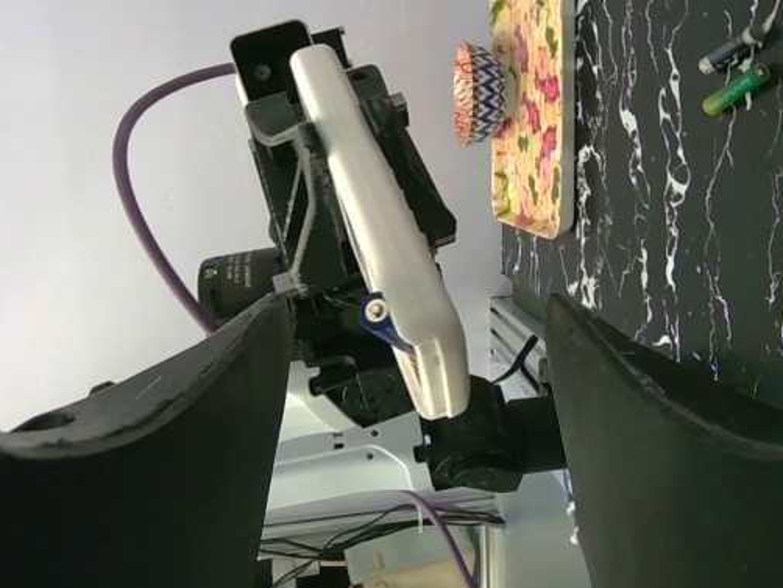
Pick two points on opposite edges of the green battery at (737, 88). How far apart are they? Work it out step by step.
Physical span ≈ 4.0 cm
Opposite edges: (705, 111), (767, 69)
Span in pixels = sqrt((767 - 705)^2 + (111 - 69)^2) = 75 px
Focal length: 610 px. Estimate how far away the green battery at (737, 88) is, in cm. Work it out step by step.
Depth = focal length * physical span / span in pixels = 610 * 4.0 / 75 = 32.5 cm
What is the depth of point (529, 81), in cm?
63.0
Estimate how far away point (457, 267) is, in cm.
81.3
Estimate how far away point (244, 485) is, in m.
0.108
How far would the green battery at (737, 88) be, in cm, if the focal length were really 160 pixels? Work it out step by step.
Depth = focal length * physical span / span in pixels = 160 * 4.0 / 75 = 8.5 cm
